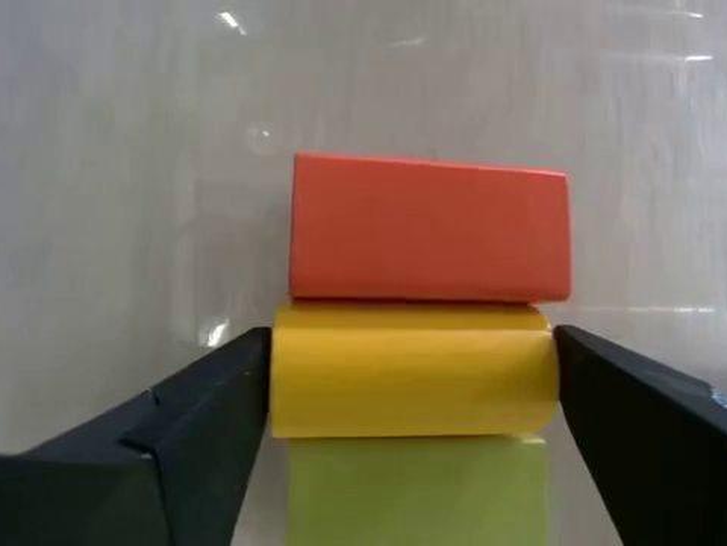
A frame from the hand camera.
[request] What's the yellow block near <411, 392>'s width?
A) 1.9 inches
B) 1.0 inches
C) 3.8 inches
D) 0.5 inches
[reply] B)
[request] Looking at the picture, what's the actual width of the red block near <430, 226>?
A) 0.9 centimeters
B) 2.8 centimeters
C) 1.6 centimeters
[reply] B)
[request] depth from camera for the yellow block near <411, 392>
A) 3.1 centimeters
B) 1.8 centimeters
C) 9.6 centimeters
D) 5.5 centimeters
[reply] C)
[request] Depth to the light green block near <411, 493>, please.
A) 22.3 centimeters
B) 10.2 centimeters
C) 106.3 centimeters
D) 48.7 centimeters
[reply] B)
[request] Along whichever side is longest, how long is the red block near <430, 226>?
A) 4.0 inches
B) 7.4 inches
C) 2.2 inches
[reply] C)
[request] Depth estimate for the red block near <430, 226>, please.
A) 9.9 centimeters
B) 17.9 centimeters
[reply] A)
